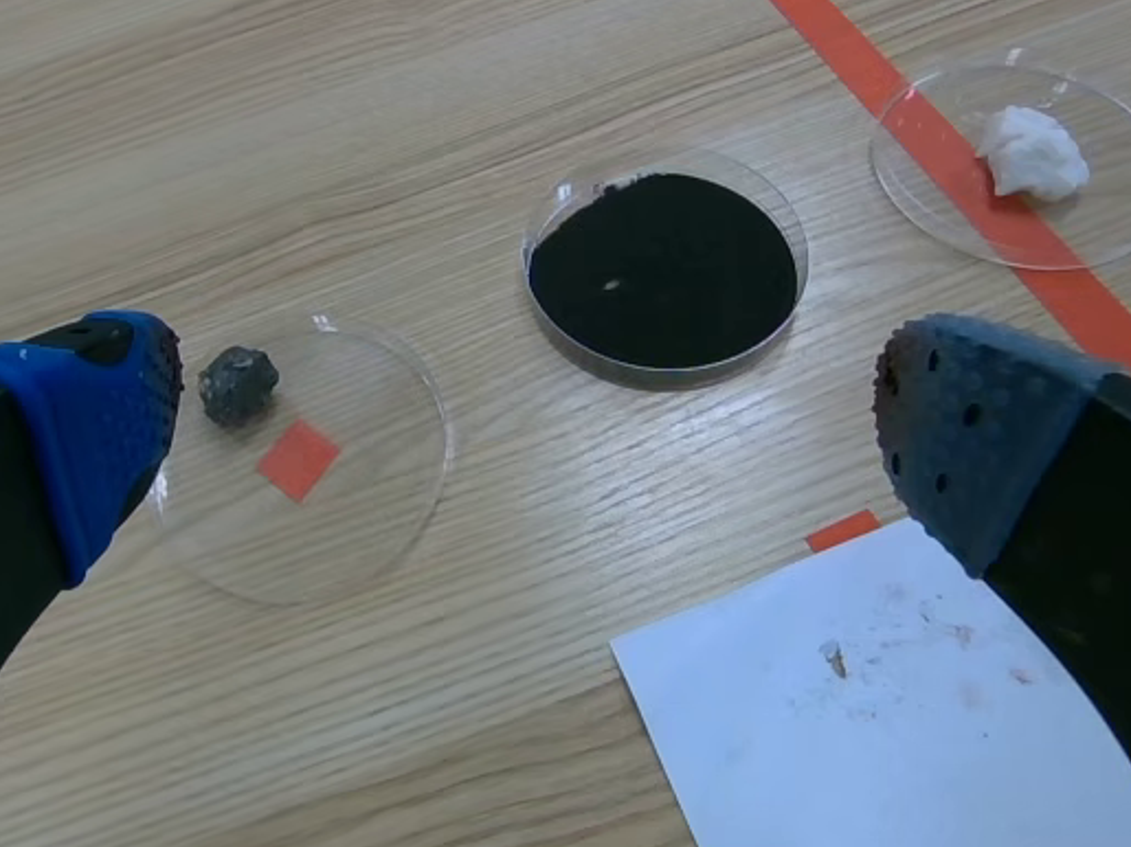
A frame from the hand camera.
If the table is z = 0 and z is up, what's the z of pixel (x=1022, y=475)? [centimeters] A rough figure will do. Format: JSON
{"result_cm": 15}
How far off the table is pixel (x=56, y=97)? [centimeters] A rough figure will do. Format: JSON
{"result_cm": 0}
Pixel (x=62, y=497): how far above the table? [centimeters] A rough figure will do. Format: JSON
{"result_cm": 16}
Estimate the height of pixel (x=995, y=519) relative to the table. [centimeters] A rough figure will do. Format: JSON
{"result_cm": 15}
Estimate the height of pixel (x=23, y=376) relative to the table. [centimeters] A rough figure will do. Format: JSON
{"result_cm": 17}
